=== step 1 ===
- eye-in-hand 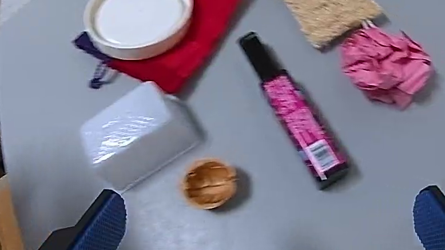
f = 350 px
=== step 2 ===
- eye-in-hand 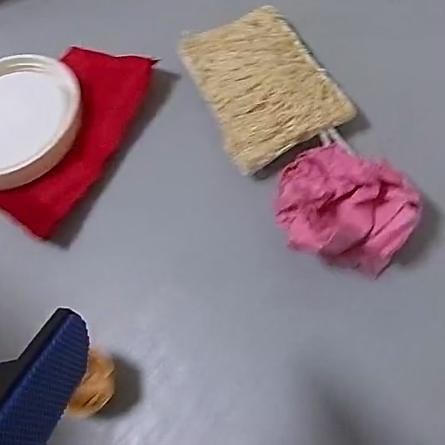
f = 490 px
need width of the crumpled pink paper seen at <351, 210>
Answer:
Best guess: 4.5 cm.
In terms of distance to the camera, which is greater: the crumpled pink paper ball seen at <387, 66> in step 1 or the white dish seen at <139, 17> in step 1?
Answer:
The white dish is deeper.
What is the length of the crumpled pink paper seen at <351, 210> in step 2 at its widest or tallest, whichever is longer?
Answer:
Estimated 6.4 cm.
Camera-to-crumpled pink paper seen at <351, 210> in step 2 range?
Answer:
Roughly 20.3 cm from the viewpoint.
